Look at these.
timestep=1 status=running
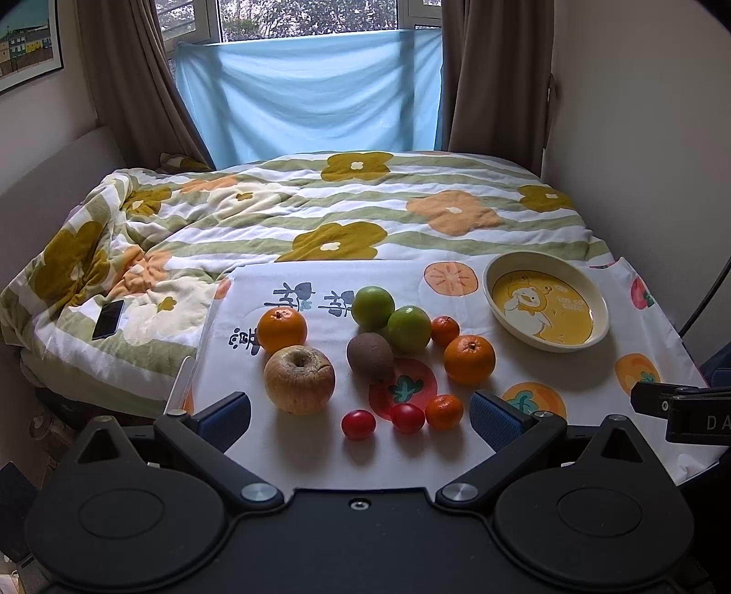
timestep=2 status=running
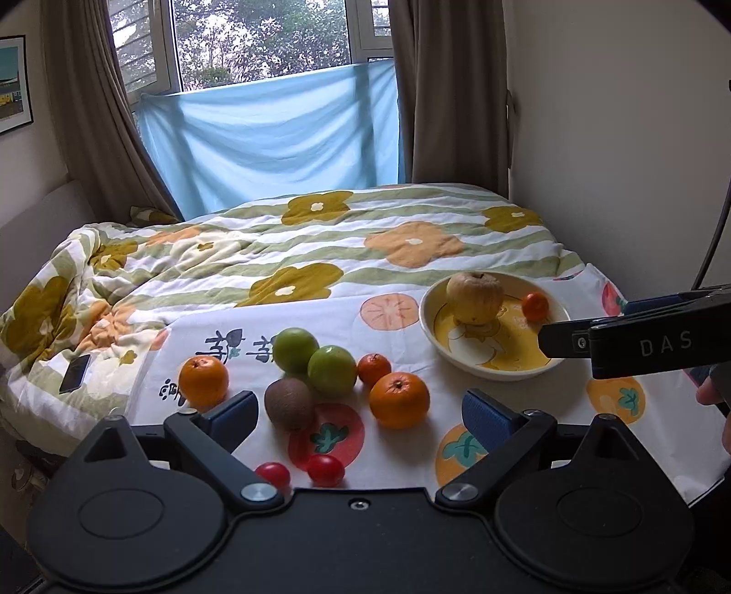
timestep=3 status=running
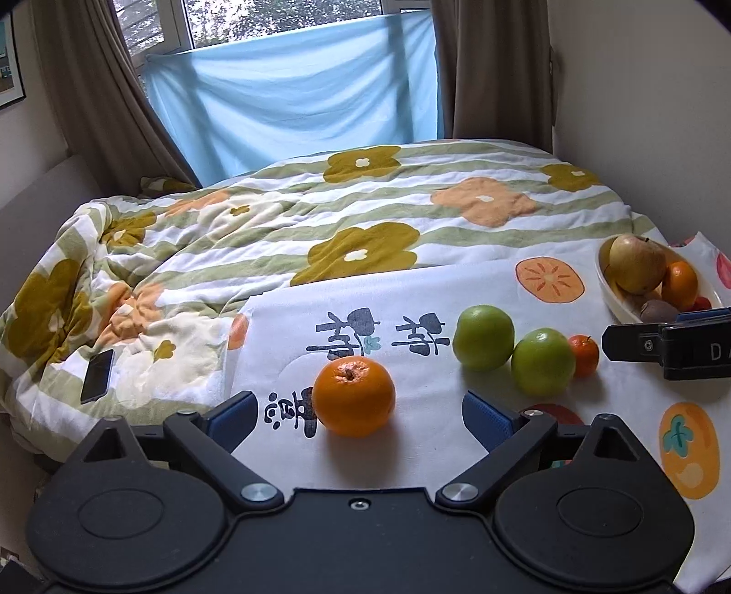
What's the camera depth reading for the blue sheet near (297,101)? 127.0 centimeters
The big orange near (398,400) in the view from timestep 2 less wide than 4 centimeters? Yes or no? no
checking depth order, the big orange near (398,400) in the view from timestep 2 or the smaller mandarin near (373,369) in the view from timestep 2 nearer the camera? the big orange
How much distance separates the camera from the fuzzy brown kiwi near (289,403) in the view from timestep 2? 31.9 centimeters
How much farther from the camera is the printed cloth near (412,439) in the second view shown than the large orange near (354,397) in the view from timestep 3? 8.6 centimeters
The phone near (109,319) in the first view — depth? 72.3 centimeters
